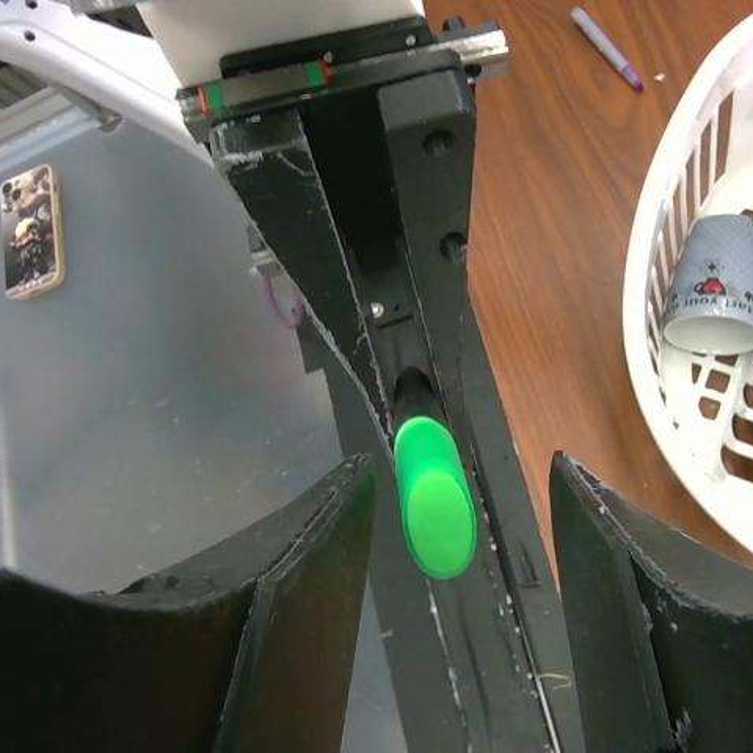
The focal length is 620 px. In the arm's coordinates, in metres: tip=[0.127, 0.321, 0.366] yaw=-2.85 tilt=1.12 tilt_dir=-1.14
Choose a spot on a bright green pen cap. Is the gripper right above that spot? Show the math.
Bright green pen cap: at (438, 509)
Where the gripper would land: (459, 460)
Offset right in the picture ≈ 0.002 m
Offset up in the picture ≈ -0.012 m
Picture right, in the arm's axes = (cos(yaw), sin(yaw)) = (cos(-2.85), sin(-2.85)) = (-0.958, -0.287)
Picture up, in the arm's axes = (-sin(yaw), cos(yaw)) = (0.287, -0.958)
Move = offset right · picture right + offset up · picture up = 0.002 · (-0.958, -0.287) + (-0.012) · (0.287, -0.958) = (-0.005, 0.011) m
Target = tip + move = (0.127, 0.321) + (-0.005, 0.011) = (0.122, 0.332) m
Distance to move = √((-0.005)² + 0.011²) = 0.012 m
Lined up (within 0.02 m)? 0.012 < 0.02, so yes
